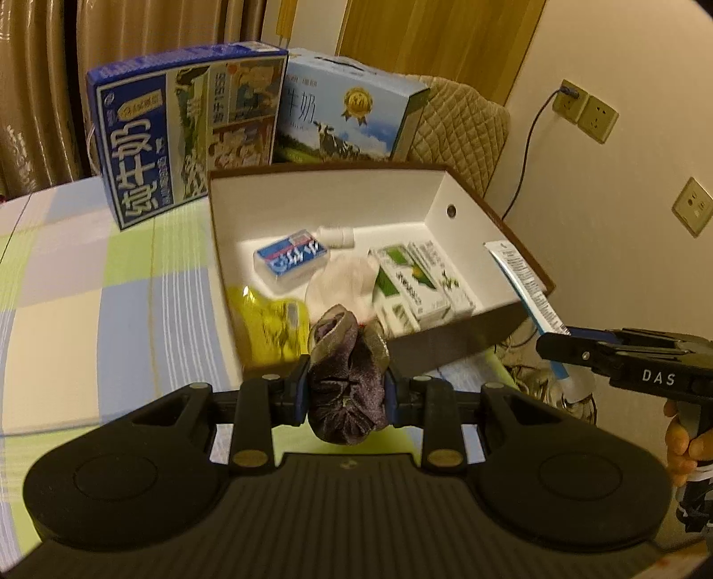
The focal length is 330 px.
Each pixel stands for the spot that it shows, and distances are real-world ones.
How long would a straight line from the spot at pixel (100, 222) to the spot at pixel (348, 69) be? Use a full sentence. Between the spot at pixel (100, 222) and the spot at pixel (348, 69), the distance is 44.7 cm.
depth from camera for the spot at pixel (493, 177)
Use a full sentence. The spot at pixel (493, 177) sits 85.9 cm from the camera.
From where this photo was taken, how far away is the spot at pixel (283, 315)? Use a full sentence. From the lens, the spot at pixel (283, 315) is about 33.5 cm away.
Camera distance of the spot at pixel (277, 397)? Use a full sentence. The spot at pixel (277, 397) is at a depth of 10.3 cm.
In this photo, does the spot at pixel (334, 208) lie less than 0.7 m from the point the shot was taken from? Yes.
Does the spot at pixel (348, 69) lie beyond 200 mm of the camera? Yes.
